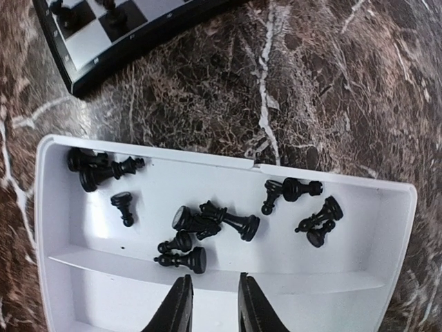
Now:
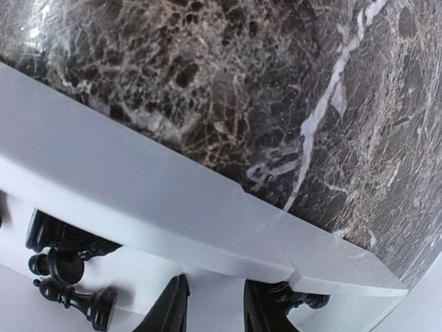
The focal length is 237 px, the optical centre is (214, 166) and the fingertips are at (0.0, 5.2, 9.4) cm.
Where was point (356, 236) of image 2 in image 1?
[350, 172]
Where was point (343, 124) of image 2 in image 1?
[282, 112]
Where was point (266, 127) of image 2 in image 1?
[242, 132]
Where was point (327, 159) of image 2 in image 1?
[284, 133]
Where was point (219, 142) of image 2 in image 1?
[224, 147]
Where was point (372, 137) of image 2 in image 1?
[308, 109]
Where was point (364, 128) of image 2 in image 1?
[298, 107]
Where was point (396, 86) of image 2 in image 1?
[305, 75]
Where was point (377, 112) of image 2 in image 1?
[301, 95]
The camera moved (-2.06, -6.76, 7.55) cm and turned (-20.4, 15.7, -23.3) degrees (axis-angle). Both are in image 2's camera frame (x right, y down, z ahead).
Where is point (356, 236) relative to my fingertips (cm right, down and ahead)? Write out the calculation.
Match in image 1: (350, 172)
Lens distortion: noticeable, but triangulation still works here
Corrected for the turn = (350, 172) rotated by (20.4, -15.7, 23.3) degrees = (281, 128)
Disparity in y = 128 − 236 = -108 px
Pixels from centre = 128 − 166 = -38 px
Depth = (focal length × move down − pixels from centre × move ahead) ÷ disparity = (237 × (-6.76) − (-38) × 7.55) ÷ (-108) = (-1602.12 − (-286.9)) ÷ (-108) = -1315.22 ÷ (-108) = 12.2 cm
Right of the camera ≈ 8.7 cm
Down from the camera ≈ 4.2 cm
Offset = (right, down, depth) − fingertips = (8.7, 4.2, 12.2) − (0.0, 5.2, 9.4) = (8.7, -1.0, 2.8) cm
If I closed now, would that point be between the fingertips? no
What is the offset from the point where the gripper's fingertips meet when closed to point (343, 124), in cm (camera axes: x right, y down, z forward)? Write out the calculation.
Match in image 1: (282, 112)
Lens distortion: too large to triangulate
Depth by eye ≈ 8.4 cm
Right of the camera ≈ 5.2 cm
Down from the camera ≈ -1.7 cm
Offset = (right, down, depth) − fingertips = (5.2, -1.7, 8.4) − (0.0, 5.2, 9.4) = (5.2, -6.9, -1.0) cm
If I closed now, would that point be between the fingertips? no
